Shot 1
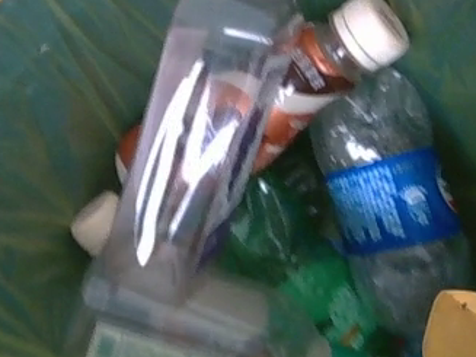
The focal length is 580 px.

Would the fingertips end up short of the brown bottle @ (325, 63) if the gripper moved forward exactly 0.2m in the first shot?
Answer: no
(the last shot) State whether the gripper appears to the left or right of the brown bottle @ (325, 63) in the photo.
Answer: left
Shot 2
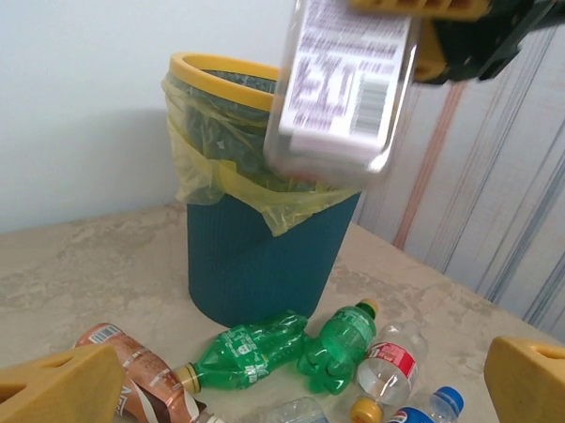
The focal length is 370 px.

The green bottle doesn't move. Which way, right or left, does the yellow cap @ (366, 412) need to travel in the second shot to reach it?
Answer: left
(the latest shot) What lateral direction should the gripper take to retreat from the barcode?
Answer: left
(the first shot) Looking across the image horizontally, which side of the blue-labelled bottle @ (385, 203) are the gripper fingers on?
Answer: left
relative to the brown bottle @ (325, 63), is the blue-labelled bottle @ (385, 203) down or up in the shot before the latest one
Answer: down
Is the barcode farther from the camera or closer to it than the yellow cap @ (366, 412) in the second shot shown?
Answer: closer
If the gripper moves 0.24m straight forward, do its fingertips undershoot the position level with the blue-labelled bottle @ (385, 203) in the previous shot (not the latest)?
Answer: no
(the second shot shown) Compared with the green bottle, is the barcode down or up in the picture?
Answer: up
